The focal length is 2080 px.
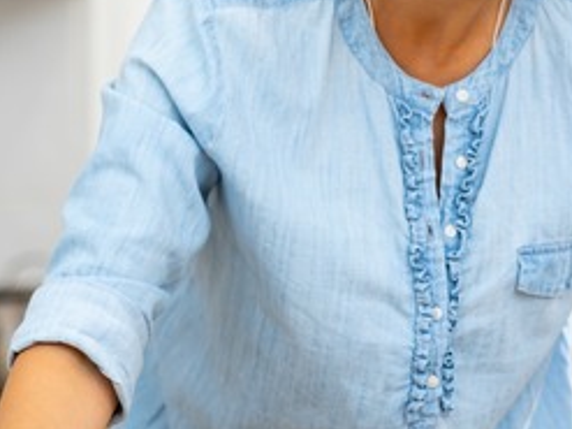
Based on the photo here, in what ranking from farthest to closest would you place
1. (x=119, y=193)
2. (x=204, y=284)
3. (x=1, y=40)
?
(x=1, y=40)
(x=204, y=284)
(x=119, y=193)

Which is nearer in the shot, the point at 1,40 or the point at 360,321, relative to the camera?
the point at 360,321

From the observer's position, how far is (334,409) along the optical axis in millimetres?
1669

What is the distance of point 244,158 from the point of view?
61.1 inches

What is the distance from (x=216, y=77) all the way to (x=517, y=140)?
245 mm

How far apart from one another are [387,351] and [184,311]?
238 millimetres

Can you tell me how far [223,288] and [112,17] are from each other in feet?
4.87

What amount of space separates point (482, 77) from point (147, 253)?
1.03 ft

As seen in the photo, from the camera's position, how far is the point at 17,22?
124 inches

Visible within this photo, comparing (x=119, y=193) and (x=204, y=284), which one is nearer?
(x=119, y=193)

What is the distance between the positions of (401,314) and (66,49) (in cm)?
164

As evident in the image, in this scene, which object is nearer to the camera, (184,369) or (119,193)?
(119,193)

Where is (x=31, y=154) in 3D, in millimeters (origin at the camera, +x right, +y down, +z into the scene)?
(-389, -92, 3165)

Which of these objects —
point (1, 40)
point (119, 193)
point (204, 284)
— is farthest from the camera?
point (1, 40)

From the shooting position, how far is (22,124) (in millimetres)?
3165

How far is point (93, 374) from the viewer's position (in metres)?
1.43

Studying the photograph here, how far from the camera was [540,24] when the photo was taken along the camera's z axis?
1.64m

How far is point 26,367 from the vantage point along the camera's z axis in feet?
4.64

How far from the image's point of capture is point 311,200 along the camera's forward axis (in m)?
1.57

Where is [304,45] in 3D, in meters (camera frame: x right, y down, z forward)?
(0.01, -0.13, 1.58)

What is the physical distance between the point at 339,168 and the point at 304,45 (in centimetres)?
10

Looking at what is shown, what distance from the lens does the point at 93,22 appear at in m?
3.14

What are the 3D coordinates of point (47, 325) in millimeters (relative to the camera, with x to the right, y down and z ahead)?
(-162, 76, 1410)
